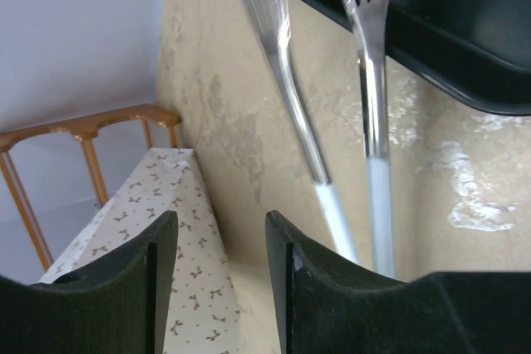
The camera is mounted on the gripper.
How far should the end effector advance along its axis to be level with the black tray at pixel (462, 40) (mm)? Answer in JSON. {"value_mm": 80}
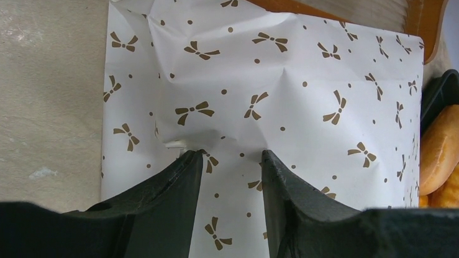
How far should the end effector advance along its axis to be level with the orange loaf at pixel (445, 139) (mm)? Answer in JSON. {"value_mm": 147}
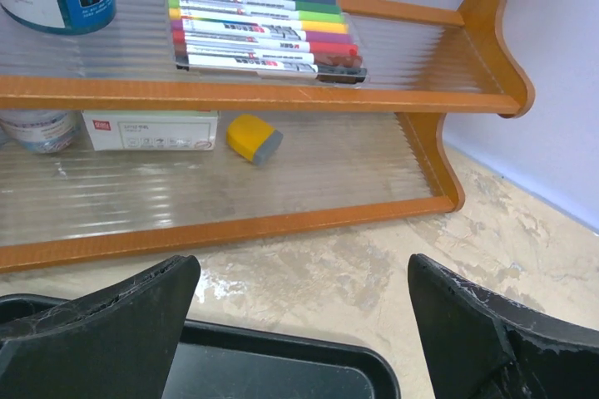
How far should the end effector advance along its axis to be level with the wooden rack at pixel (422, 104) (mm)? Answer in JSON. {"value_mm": 183}
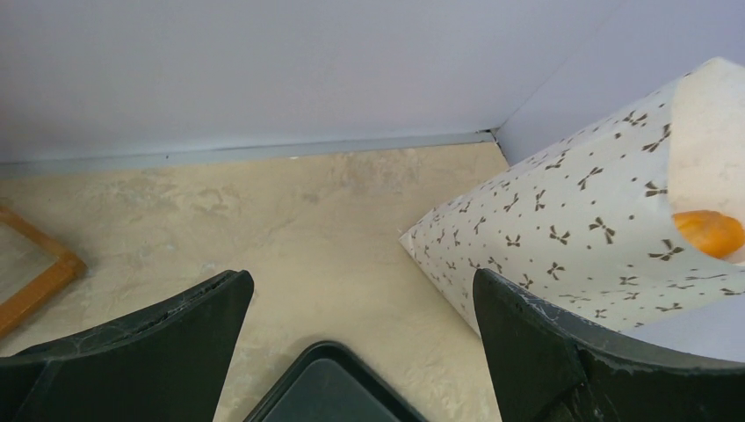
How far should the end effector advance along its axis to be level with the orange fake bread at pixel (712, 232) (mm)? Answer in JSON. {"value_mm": 127}
